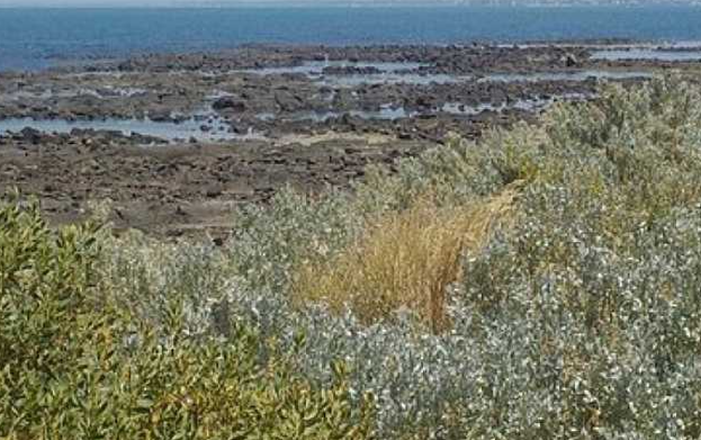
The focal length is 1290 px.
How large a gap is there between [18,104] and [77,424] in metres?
39.8

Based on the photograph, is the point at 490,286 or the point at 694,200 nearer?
the point at 490,286

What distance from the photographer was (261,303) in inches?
213

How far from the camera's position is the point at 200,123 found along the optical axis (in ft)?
122

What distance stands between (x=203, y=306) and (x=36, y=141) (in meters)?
26.3

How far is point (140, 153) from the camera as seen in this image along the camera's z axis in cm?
2859

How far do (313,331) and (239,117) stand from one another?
109 feet

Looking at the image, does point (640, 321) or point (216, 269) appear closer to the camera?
point (640, 321)

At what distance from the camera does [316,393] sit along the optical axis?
3563 millimetres

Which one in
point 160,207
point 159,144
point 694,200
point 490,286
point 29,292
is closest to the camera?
point 29,292

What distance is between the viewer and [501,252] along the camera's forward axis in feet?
20.4

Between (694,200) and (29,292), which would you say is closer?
(29,292)

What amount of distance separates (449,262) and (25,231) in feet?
9.78

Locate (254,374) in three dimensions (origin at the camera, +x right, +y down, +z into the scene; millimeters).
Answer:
(-286, 461, 3856)

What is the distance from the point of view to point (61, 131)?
33817 mm

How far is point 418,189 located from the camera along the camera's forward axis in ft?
36.1

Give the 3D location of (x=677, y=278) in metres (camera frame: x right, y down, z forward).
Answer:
(1.32, 0.24, 5.19)

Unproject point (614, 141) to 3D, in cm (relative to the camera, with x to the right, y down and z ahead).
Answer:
(209, -62, 1019)

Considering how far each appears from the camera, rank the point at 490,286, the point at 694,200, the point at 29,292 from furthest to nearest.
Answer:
the point at 694,200 → the point at 490,286 → the point at 29,292

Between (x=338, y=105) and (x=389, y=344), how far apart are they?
36.7m

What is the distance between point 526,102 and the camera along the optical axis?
142ft

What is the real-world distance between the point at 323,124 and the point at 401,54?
41660 millimetres

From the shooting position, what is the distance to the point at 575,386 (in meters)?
4.30
